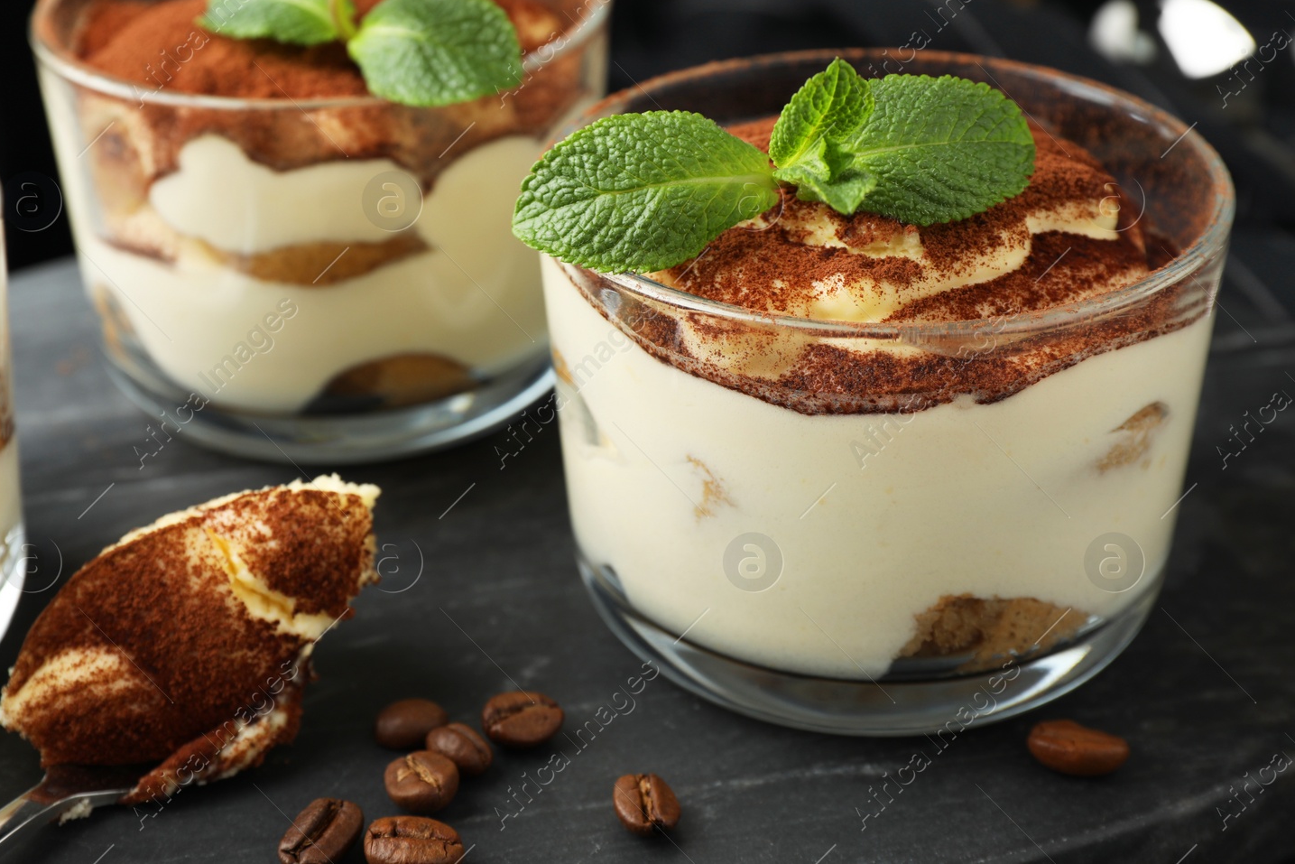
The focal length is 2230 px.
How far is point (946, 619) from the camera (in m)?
0.285
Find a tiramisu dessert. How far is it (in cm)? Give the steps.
Location: (861, 373)
Edges: (514, 223), (1179, 495)
Apparent size = sqrt((1179 - 514)^2 + (495 - 223)^2) = 718 px
Actual size ≈ 9.1 cm
Depth = focal length * actual size / apparent size = 2230 * 9.1 / 718 = 28.3 cm
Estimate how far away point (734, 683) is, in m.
0.302
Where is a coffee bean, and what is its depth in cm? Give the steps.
Location: (1077, 748)
Edges: (1028, 740), (1128, 759)
Apparent size = sqrt((1128 - 1028)^2 + (759 - 740)^2) = 102 px
Actual size ≈ 1.3 cm
Depth = focal length * actual size / apparent size = 2230 * 1.3 / 102 = 28.4 cm
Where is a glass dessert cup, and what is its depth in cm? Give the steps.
Location: (895, 459)
Edges: (589, 587), (1213, 304)
Apparent size = sqrt((1213 - 589)^2 + (587 - 304)^2) = 685 px
Actual size ≈ 8.7 cm
Depth = focal length * actual size / apparent size = 2230 * 8.7 / 685 = 28.3 cm
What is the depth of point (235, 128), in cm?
33.8
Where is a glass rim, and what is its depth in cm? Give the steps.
Location: (959, 326)
Edges: (555, 134), (1230, 221)
Apparent size = sqrt((1230 - 555)^2 + (221 - 134)^2) = 681 px
Actual size ≈ 8.4 cm
Depth = focal length * actual size / apparent size = 2230 * 8.4 / 681 = 27.5 cm
